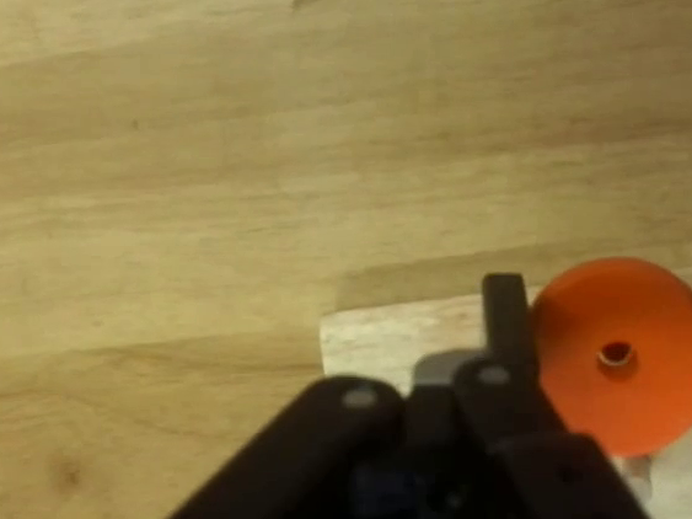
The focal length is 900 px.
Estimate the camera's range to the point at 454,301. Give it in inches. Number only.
8.4
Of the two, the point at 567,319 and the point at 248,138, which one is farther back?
point at 248,138
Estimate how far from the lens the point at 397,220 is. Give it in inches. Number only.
8.6
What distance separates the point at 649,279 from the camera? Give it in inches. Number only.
6.1
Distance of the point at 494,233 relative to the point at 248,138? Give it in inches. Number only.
2.6
